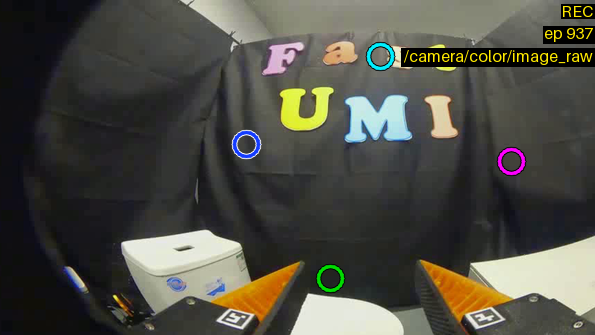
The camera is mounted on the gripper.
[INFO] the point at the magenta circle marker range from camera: 74.5 cm
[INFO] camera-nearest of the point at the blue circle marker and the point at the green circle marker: The point at the green circle marker
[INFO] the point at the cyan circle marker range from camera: 117.1 cm
